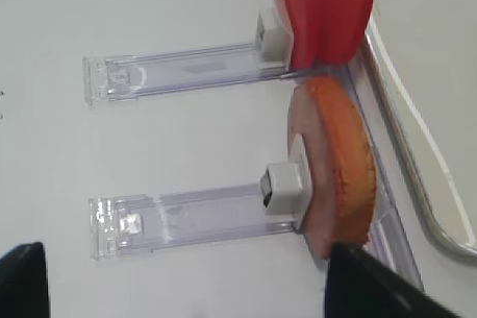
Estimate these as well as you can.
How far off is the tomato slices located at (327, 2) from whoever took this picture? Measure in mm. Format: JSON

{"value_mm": 316}

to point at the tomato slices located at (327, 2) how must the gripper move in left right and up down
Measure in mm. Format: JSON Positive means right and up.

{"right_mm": 91, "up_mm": 36}

